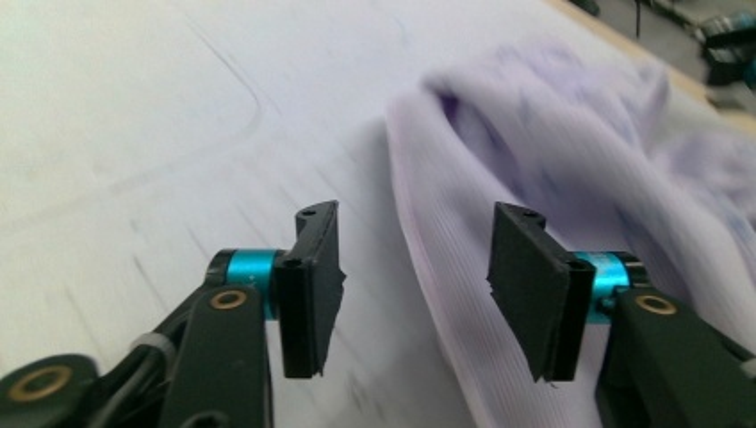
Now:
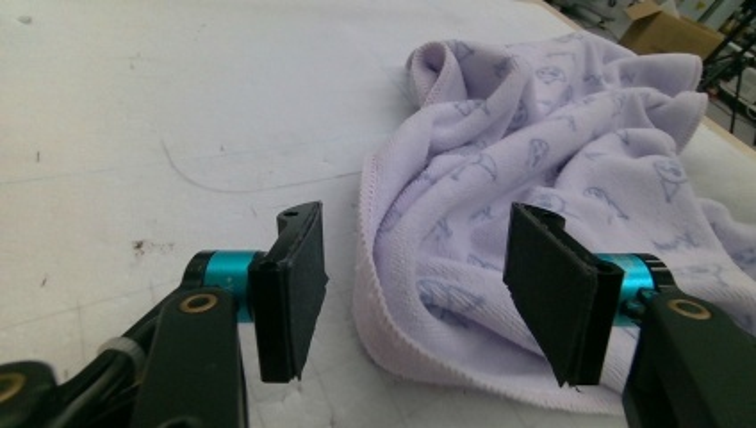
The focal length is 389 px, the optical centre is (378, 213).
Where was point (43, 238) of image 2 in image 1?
out of view
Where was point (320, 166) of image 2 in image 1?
[88, 180]
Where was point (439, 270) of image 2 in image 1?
hidden
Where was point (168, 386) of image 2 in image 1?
on the gripper
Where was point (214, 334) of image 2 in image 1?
on the gripper
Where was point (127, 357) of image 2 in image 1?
on the gripper
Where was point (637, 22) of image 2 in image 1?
out of view
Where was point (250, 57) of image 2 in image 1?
out of view
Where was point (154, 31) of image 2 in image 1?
out of view
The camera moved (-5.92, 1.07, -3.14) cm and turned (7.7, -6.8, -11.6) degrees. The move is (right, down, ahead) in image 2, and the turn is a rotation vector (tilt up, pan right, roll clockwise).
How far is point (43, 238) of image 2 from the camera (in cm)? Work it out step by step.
In image 1: out of view, so can't triangulate
Depth by eye ≈ 12.8 cm
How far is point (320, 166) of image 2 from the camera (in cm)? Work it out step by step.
In image 1: (88, 180)
Lens distortion: small
With the camera's turn undone = (88, 180) rotated by (-7.7, 6.8, 11.6) degrees = (163, 184)
Parallax in x = 163 - 320 = -157 px
Pixels from centre = 163 - 378 = -215 px
Depth = (focal length × move right - pixels from centre × move ahead) / parallax = (389 × (-5.92) - (-215) × (-3.14)) / (-157) = (-2302.88 - 675.1) / (-157) = -2977.98 / (-157) = 19.0 cm
